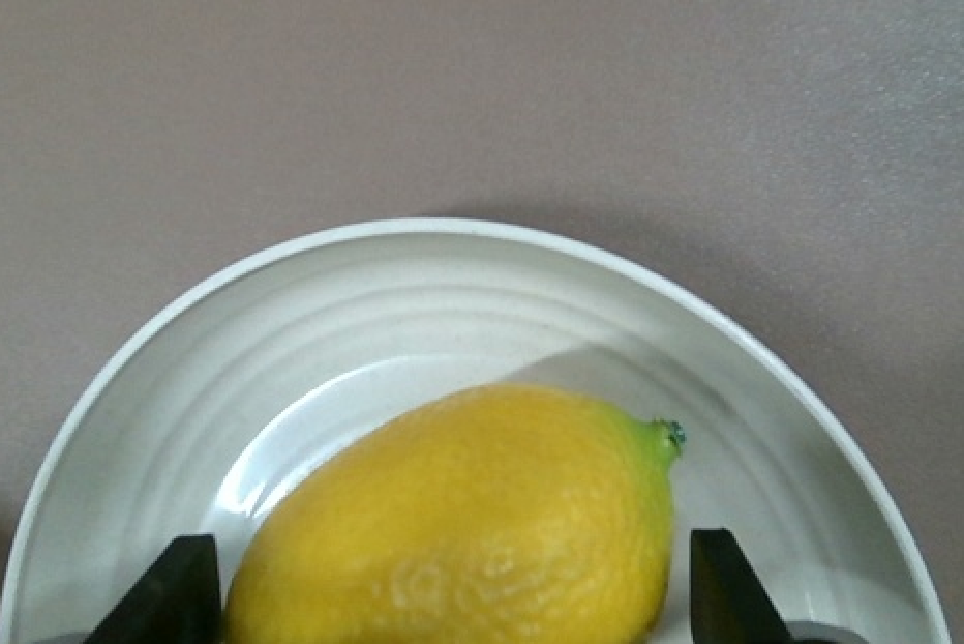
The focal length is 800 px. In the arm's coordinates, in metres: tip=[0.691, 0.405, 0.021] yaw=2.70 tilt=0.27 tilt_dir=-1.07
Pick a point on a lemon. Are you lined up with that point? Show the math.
Lemon: at (456, 589)
Where the gripper would land: (457, 543)
Offset right in the image ~ 0.012 m
Offset up in the image ~ 0.006 m (measured in the arm's xy plane; from this camera angle, the point appears below the landing spot)
Image right, in the arm's axes = (cos(yaw), sin(yaw)) = (cos(2.70), sin(2.70)) = (-0.904, 0.427)
Image up, in the arm's axes = (-sin(yaw), cos(yaw)) = (-0.427, -0.904)
Move = offset right * image right + offset up * image up = 0.012 * (-0.904, 0.427) + 0.006 * (-0.427, -0.904) = (-0.013, 0.000) m
New position = tip + move = (0.691, 0.405) + (-0.013, 0.000) = (0.678, 0.405) m
Length of the move = sqrt((-0.013)**2 + 0.000**2) = 0.013 m
Lined up (within 0.02 m)? 0.013 < 0.02, so yes
